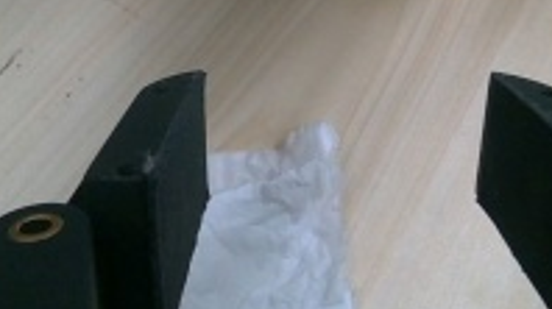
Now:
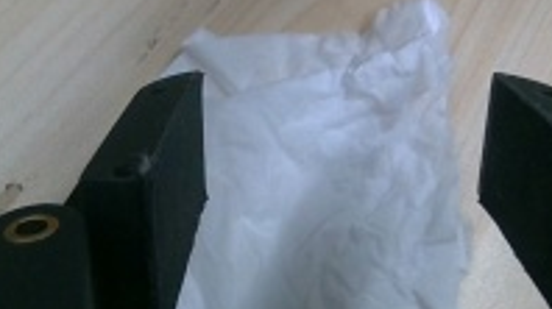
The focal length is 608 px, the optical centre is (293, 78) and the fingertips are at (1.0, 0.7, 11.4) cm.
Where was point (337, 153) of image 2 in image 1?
[259, 242]
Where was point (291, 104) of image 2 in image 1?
[224, 209]
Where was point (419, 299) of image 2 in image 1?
out of view
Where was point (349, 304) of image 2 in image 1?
out of view
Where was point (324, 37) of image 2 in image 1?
[251, 153]
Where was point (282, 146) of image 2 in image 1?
[219, 240]
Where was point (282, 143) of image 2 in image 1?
[219, 238]
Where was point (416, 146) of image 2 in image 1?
[317, 233]
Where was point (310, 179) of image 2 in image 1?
[240, 262]
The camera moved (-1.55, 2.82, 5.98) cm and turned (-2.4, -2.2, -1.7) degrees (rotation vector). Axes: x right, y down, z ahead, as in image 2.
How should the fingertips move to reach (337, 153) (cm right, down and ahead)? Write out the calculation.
In image 1: (259, 242)
Lens distortion: small
Corrected for the turn = (259, 242) rotated by (2.4, 2.2, 1.7) degrees = (278, 214)
Disparity in y = 214 - 153 = 61 px
Pixels from centre = 214 - 78 = 136 px
Depth = (focal length * move down - pixels from centre * move ahead) / disparity = (608 * 2.82 - 136 * 5.98) / 61 = (1714.56 - 813.28) / 61 = 901.28 / 61 = 14.8 cm
Right of the camera = (x - centre x) * depth / focal length = (337 - 293) * 14.8 / 608 = 1.1 cm
Down from the camera = (y - centre y) * depth / focal length = (153 - 78) * 14.8 / 608 = 1.8 cm
From the fingertips = (right, down, depth) - fingertips = (1.1, 1.8, 14.8) - (1.0, 0.7, 11.4) = (0.1, 1.1, 3.4) cm
Between the fingers? no
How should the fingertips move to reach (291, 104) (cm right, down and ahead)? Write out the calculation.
In image 1: (224, 209)
Lens distortion: small
Corrected for the turn = (224, 209) rotated by (2.4, 2.2, 1.7) degrees = (245, 180)
Disparity in y = 180 - 104 = 76 px
Pixels from centre = 180 - 78 = 102 px
Depth = (focal length * move down - pixels from centre * move ahead) / disparity = (608 * 2.82 - 102 * 5.98) / 76 = (1714.56 - 609.96) / 76 = 1104.6 / 76 = 14.5 cm
Right of the camera = (x - centre x) * depth / focal length = (291 - 293) * 14.5 / 608 = 0.0 cm
Down from the camera = (y - centre y) * depth / focal length = (104 - 78) * 14.5 / 608 = 0.6 cm
From the fingertips = (right, down, depth) - fingertips = (0.0, 0.6, 14.5) - (1.0, 0.7, 11.4) = (-1.0, -0.1, 3.1) cm
Between the fingers? no
